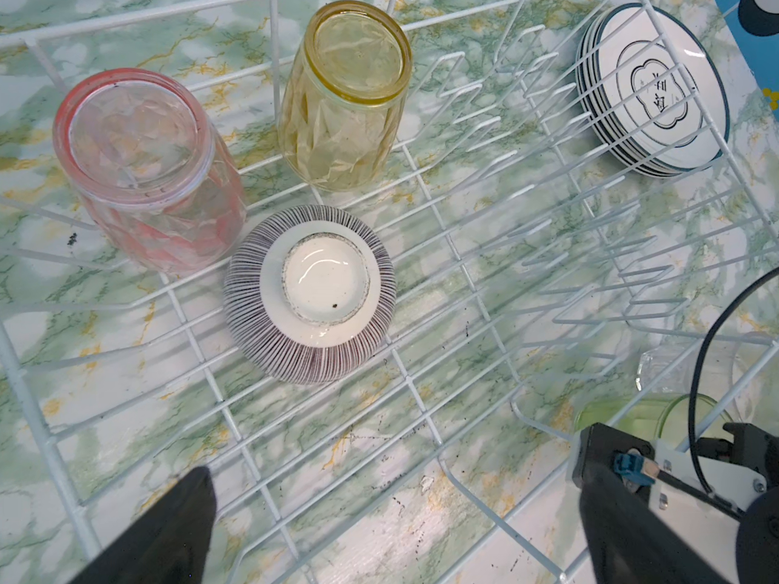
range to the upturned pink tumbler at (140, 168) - 18.0 cm.
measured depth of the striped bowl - 22.4 cm.
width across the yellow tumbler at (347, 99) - 6.7 cm.
